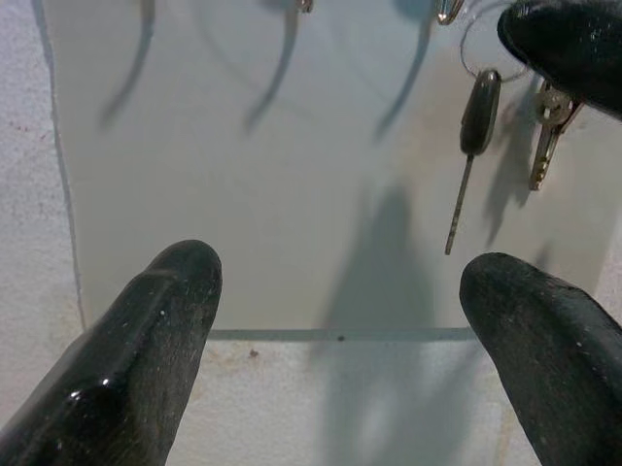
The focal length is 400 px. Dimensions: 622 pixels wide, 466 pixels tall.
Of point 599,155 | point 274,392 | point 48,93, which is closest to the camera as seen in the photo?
point 48,93

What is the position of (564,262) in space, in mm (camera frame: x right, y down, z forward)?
(145, 17, 229)

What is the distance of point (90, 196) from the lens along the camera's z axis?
0.639 feet

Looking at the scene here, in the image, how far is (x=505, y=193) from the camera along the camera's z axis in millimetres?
211

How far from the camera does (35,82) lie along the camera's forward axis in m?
0.18

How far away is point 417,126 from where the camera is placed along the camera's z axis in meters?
0.20

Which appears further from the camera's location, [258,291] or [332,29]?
[258,291]

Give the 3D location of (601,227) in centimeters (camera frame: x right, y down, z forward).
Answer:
(16.3, -0.4, 22.4)

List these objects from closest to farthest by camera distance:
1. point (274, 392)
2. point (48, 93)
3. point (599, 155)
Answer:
point (48, 93)
point (599, 155)
point (274, 392)

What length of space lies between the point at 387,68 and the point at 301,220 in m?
0.09

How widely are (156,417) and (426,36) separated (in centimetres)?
18.7

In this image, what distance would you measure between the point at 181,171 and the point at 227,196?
26 mm

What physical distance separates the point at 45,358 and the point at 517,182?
27.9cm

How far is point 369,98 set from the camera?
19.0cm

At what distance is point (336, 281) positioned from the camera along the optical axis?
0.726 feet

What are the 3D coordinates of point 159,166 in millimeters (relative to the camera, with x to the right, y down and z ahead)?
(-76, -33, 192)

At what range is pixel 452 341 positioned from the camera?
24.4cm

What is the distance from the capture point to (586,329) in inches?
2.53

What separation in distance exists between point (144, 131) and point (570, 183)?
8.74 inches

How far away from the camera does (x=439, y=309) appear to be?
0.767ft

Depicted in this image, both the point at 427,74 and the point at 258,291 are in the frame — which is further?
the point at 258,291

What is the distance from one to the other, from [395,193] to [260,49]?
0.10m

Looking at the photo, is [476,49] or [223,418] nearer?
[476,49]
